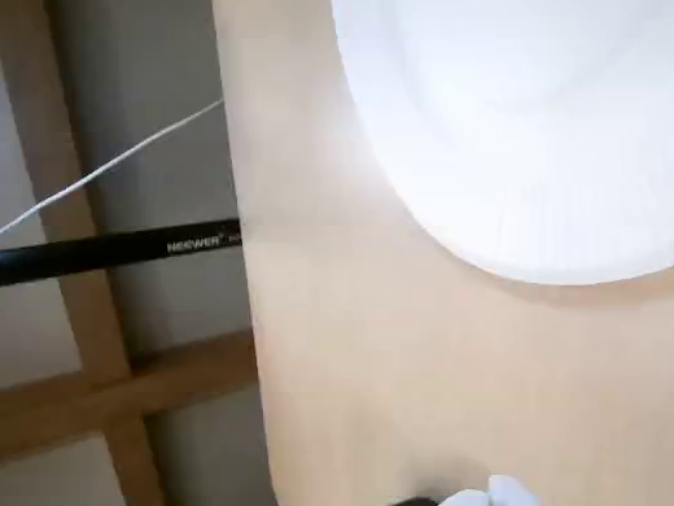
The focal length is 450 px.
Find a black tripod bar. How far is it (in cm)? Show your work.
Location: (117, 253)
Edges: (115, 234), (121, 264)
Span in the image = sqrt((121 - 115)**2 + (264 - 234)**2) = 31 px
Actual span ~ 2.6 cm
Distance from the camera = focal length * actual span / span in the image = 450 * 2.6 / 31 = 37.7 cm
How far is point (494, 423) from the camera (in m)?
0.168
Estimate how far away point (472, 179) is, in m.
0.145
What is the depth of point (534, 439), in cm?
15.4
